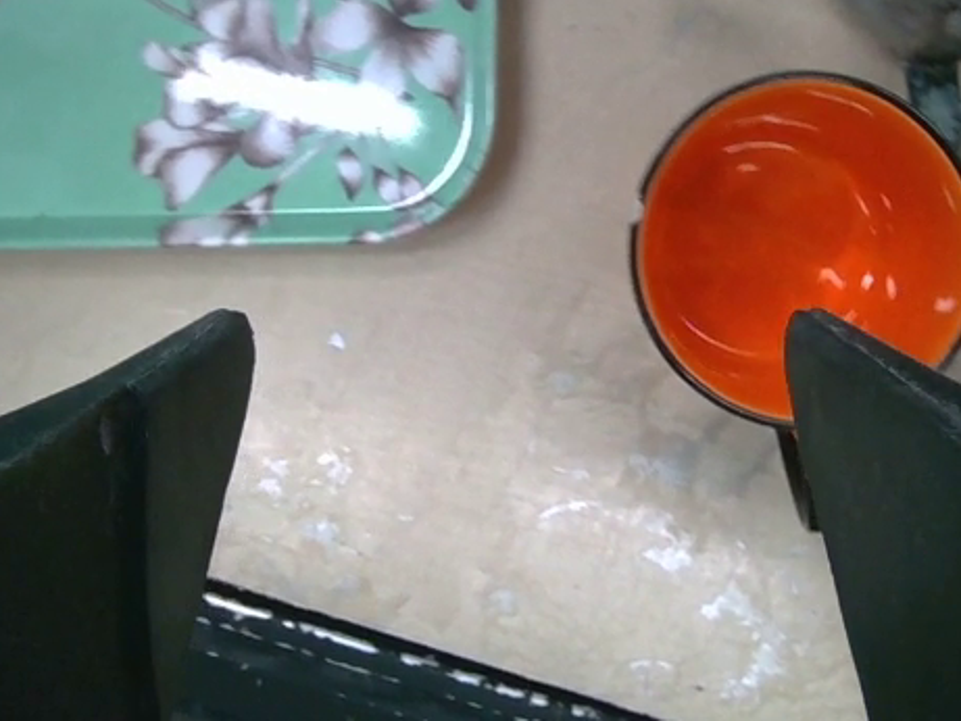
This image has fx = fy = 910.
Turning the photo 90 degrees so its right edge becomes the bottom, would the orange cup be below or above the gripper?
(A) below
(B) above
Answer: A
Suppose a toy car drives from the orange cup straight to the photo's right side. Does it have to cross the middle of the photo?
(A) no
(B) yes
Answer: A
